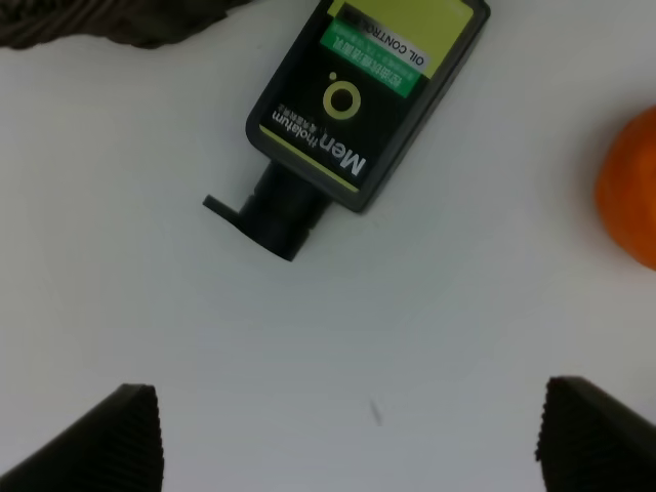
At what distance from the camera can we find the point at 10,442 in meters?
0.313

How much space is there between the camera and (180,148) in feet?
0.997

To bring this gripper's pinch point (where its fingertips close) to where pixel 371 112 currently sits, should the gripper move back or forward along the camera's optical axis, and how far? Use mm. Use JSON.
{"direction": "forward", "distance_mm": 132}

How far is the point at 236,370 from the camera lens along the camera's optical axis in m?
0.298

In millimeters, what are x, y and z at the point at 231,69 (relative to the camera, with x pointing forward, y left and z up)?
(301, 49, 87)

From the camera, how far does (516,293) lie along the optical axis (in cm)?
28.0

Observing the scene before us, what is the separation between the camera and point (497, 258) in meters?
0.281

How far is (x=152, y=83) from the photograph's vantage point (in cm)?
30.6

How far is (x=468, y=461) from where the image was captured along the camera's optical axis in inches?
11.06

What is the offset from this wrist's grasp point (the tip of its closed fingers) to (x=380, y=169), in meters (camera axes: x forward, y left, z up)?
(0.133, -0.016, 0.063)

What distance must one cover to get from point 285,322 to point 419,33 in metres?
0.141

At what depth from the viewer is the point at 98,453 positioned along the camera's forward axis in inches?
3.71

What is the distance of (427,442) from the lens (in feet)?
0.931

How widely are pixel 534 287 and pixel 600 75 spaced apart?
9.8cm

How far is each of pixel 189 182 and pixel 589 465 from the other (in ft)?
0.784

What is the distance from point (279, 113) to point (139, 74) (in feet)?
0.297

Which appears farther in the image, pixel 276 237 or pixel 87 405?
pixel 87 405

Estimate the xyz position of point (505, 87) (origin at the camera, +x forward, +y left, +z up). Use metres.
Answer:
(0.283, -0.078, 0.073)

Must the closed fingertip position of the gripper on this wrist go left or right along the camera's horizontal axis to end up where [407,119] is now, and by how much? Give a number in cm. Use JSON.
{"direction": "right", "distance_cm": 2.7}

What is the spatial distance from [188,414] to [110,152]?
0.439 ft

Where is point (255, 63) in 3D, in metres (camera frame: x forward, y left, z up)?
(0.300, 0.037, 0.089)

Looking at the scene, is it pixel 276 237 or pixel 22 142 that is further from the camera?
pixel 22 142

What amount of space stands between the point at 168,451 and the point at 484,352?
15.7 centimetres

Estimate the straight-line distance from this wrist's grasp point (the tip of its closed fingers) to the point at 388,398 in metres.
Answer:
0.169
